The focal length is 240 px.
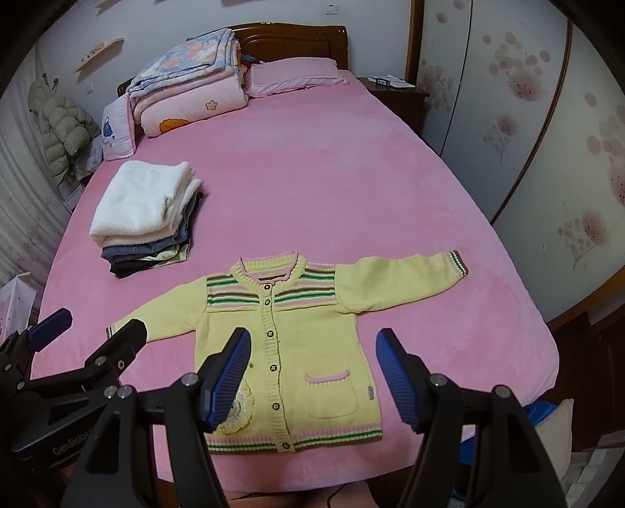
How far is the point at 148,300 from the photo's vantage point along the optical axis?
0.492m

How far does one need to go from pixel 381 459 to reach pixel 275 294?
0.382m

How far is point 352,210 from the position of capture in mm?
598

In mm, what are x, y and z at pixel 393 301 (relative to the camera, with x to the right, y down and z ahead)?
(159, 64, 450)

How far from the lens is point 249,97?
1157 millimetres

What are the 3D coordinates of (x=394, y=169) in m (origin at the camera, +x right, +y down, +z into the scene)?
(0.260, -0.322, 0.688)

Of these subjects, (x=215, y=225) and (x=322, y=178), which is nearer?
(x=215, y=225)

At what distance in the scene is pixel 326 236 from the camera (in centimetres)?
55.8

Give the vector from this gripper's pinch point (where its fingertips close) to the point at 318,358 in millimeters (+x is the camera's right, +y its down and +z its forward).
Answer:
(8, 121, 273)

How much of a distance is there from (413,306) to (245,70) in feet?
5.649

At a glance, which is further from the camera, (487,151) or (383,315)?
(487,151)

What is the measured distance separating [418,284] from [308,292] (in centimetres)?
23.1

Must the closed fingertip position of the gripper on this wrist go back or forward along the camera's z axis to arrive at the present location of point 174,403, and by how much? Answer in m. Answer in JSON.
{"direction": "back", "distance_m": 0.062}

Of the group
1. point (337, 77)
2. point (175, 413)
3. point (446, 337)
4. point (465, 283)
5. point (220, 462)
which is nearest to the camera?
point (175, 413)

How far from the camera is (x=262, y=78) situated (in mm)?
1130

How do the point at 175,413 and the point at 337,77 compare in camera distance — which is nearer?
the point at 175,413

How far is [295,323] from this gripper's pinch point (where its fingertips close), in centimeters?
32.4

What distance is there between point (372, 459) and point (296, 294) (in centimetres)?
35.0

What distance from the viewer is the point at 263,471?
29.4cm

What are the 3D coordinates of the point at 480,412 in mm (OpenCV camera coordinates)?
(66, 57, 64)

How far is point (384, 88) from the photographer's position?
4.137ft

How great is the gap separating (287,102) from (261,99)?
0.655 ft

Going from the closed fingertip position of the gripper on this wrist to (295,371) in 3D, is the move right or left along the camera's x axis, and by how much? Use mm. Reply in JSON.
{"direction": "left", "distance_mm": 31}

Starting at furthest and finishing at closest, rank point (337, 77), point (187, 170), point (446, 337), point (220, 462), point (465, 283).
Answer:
1. point (337, 77)
2. point (187, 170)
3. point (465, 283)
4. point (446, 337)
5. point (220, 462)

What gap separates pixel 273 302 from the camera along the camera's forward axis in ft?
1.560

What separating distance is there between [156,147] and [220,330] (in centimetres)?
111.9

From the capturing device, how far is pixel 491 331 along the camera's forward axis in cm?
39.5
